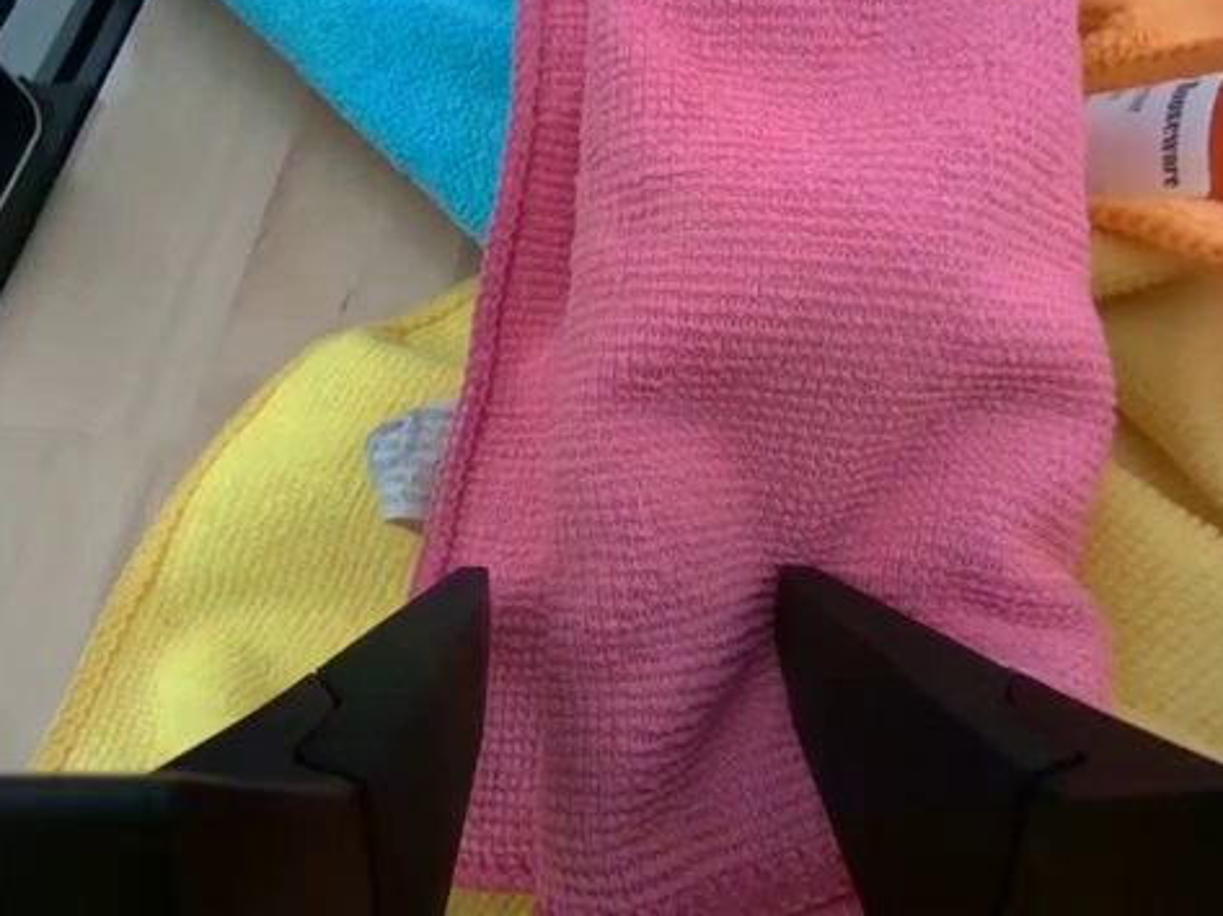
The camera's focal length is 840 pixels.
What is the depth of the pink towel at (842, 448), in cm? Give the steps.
True size ≈ 8.4 cm
Edge pixels: (451, 448), (1105, 448)
Size in the image = 1105 - 451 = 654 px
Distance from the camera = focal length * true size / size in the image = 840 * 8.4 / 654 = 10.8 cm
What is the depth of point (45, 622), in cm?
15.0
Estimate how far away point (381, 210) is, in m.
0.18
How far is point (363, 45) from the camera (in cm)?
16.2
